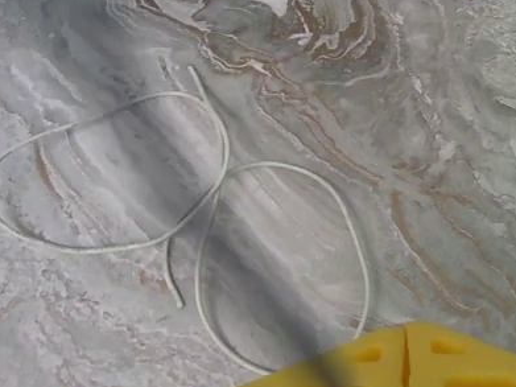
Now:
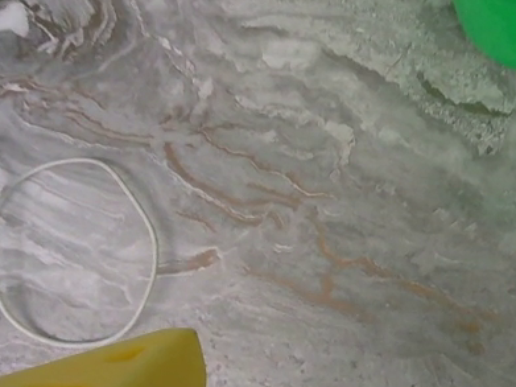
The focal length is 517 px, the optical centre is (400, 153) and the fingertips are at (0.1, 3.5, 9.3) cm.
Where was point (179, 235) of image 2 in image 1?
[385, 295]
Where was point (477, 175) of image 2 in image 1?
out of view
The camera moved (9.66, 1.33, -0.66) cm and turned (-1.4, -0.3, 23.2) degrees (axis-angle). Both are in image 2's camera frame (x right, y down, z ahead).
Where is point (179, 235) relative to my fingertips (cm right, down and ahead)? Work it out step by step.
Match in image 1: (385, 295)
Lens distortion: small
Corrected for the turn = (385, 295) rotated by (1.4, 0.3, -23.2) degrees = (442, 276)
Disparity in x = 442 − 179 = 263 px
Pixels from centre = 442 − 400 = 42 px
Depth = (focal length × move right − pixels from centre × move ahead) ÷ disparity = (517 × 9.66 − 42 × (-0.66)) ÷ 263 = (4994.22 − (-27.72)) ÷ 263 = 5021.94 ÷ 263 = 19.1 cm
Right of the camera = (x − centre x) × depth ÷ focal length = (179 − 400) × 19.1 ÷ 517 = -8.2 cm
Down from the camera = (y − centre y) × depth ÷ focal length = (235 − 153) × 19.1 ÷ 517 = 3.0 cm
Offset = (right, down, depth) − fingertips = (-8.2, 3.0, 19.1) − (0.1, 3.5, 9.3) = (-8.3, -0.5, 9.8) cm
Is that point where the fingertips would close? no
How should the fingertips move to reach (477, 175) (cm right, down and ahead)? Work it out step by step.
Match in image 1: out of view, so can't triangulate
Estimated depth ≈ 19.1 cm
Right of the camera = (x − centre x) × depth ÷ focal length = (477 − 400) × 19.1 ÷ 517 = 2.8 cm
Down from the camera = (y − centre y) × depth ÷ focal length = (175 − 153) × 19.1 ÷ 517 = 0.8 cm
Offset = (right, down, depth) − fingertips = (2.8, 0.8, 19.1) − (0.1, 3.5, 9.3) = (2.7, -2.7, 9.8) cm
Is that point where the fingertips would close? no
